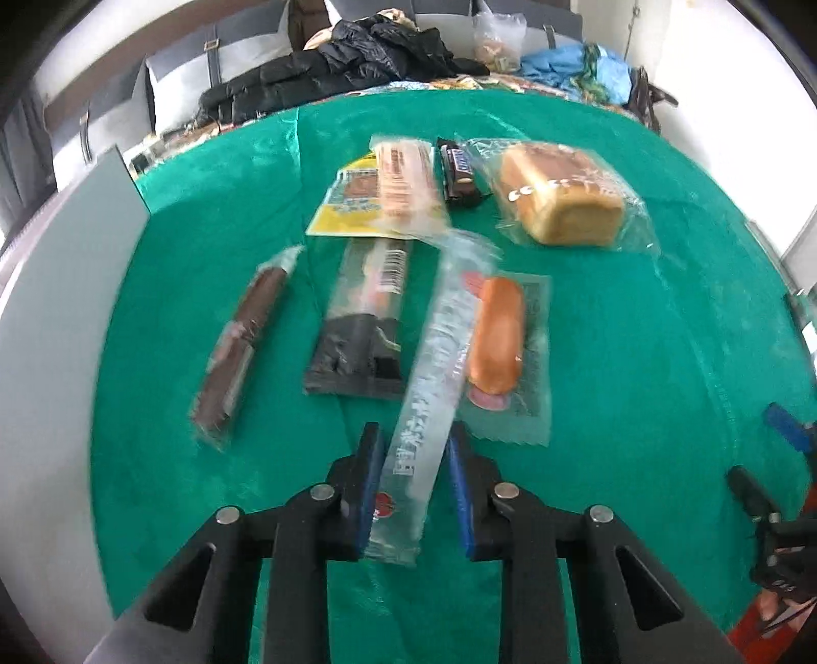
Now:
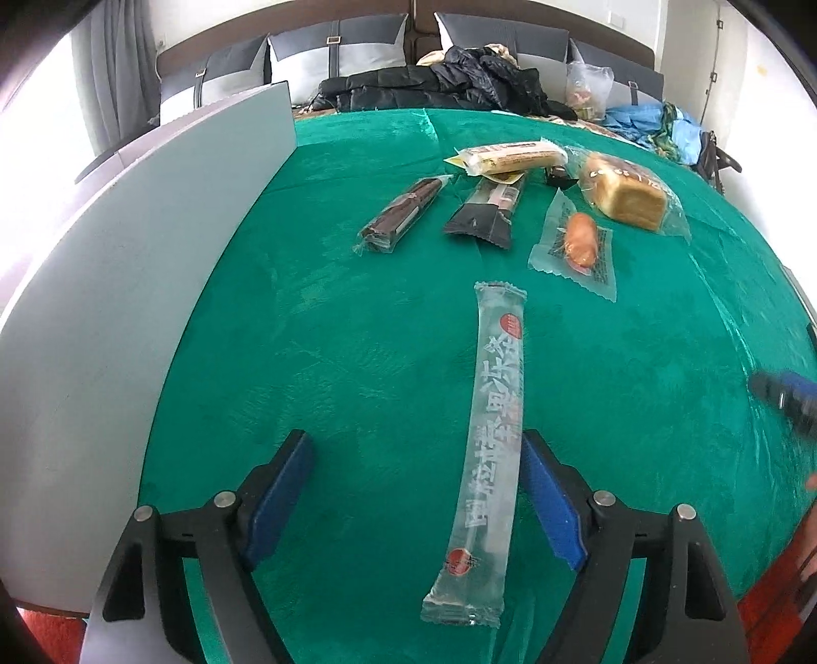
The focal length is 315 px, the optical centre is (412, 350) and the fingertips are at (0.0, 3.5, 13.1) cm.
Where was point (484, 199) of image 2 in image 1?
[354, 298]
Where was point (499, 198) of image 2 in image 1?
[375, 291]
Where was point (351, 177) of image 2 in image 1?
[201, 271]
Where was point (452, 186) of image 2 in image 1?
[306, 263]
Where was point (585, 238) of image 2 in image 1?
[500, 349]
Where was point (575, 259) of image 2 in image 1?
[484, 389]
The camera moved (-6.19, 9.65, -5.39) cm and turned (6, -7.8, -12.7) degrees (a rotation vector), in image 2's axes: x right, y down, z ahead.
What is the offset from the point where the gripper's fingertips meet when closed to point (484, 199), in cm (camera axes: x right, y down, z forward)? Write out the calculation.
Same point in image 1: (354, 298)
Lens distortion: too large to triangulate
Depth ≈ 20.6 cm
Right of the camera ≈ 5.3 cm
Down from the camera ≈ -11.0 cm
From the fingertips = (right, down, depth) - fingertips = (5.3, -11.0, 20.6) - (0.0, 3.5, 13.1) = (5.3, -14.5, 7.5) cm
Would closing now pinch that exact spot? no
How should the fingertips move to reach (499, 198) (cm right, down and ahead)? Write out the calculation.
Same point in image 1: (375, 291)
Lens distortion: too large to triangulate
Depth ≈ 20.6 cm
Right of the camera ≈ 6.4 cm
Down from the camera ≈ -11.2 cm
From the fingertips = (right, down, depth) - fingertips = (6.4, -11.2, 20.6) - (0.0, 3.5, 13.1) = (6.4, -14.7, 7.5) cm
Would closing now pinch that exact spot? no
